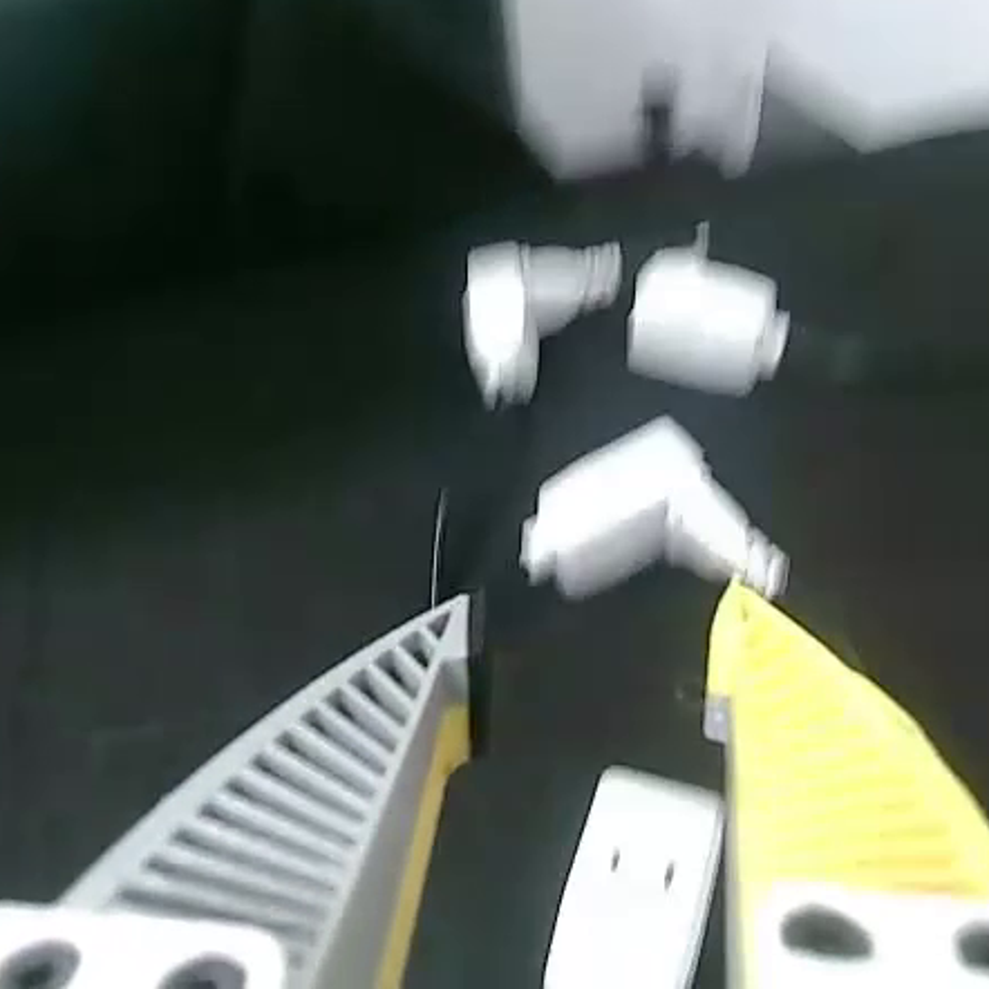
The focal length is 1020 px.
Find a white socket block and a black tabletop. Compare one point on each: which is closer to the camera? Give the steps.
White socket block: at (629, 882), depth ≈ 22.9 cm
Black tabletop: at (112, 497), depth ≈ 33.1 cm
Compare the depths: 22.9 < 33.1
Closer to the camera: white socket block
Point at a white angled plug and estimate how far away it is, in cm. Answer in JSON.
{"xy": [625, 524], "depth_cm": 29.5}
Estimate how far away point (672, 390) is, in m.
0.34
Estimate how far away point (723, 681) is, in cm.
11.2
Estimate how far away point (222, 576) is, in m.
0.30
